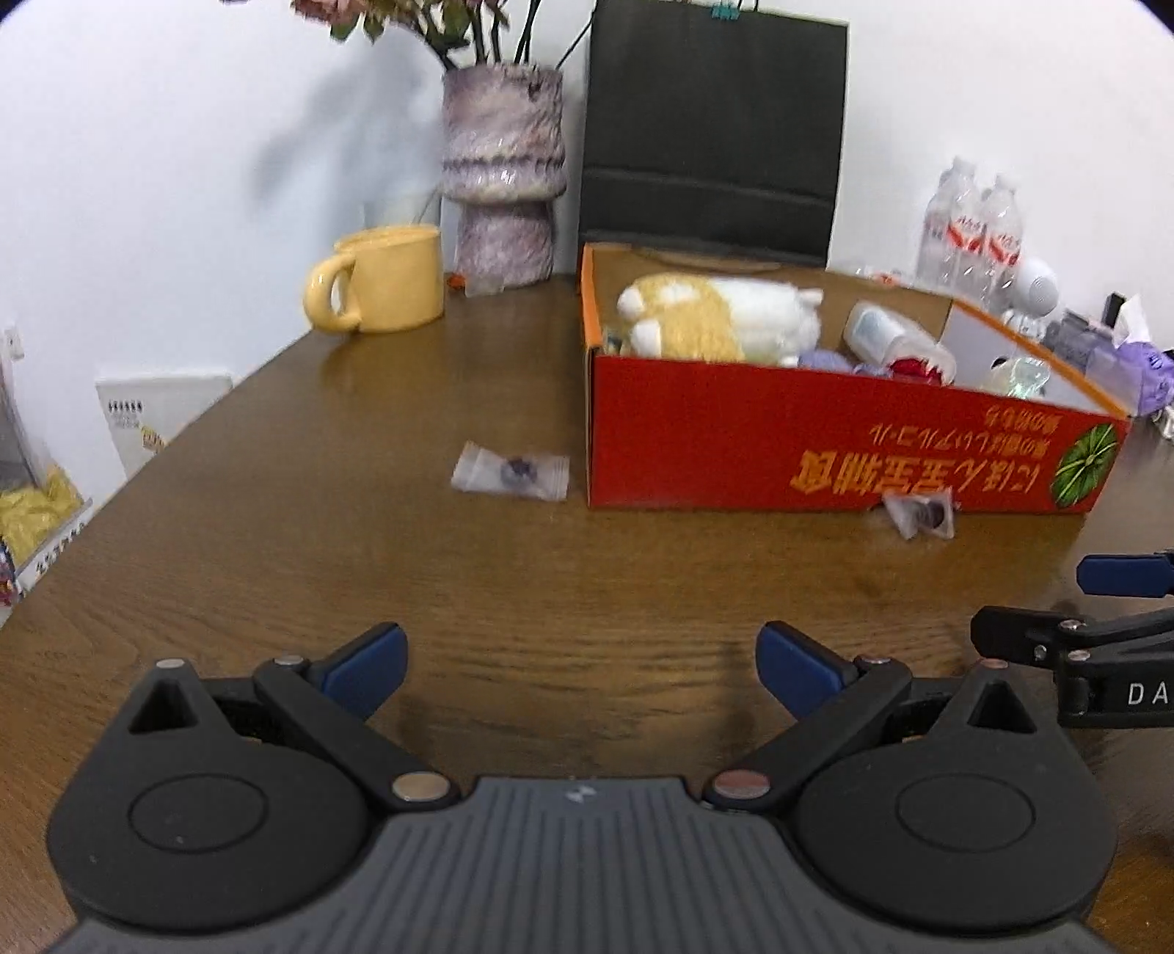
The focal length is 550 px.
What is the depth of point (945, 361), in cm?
33.1
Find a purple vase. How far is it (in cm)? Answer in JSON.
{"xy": [503, 111], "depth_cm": 42.7}
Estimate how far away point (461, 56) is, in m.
0.42
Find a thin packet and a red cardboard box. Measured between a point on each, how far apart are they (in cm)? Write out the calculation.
Thin packet: pixel (483, 472), depth ≈ 24.4 cm
Red cardboard box: pixel (674, 432), depth ≈ 20.8 cm
Offset across the image ≈ 8.1 cm
Depth offset = 24.4 - 20.8 = 3.6 cm
Straight-line distance = √(offset across the image² + depth offset²) = √(8.1² + 3.6²) = 8.9 cm
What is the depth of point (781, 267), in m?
0.38
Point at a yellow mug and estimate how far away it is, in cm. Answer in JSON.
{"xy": [389, 269], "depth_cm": 40.0}
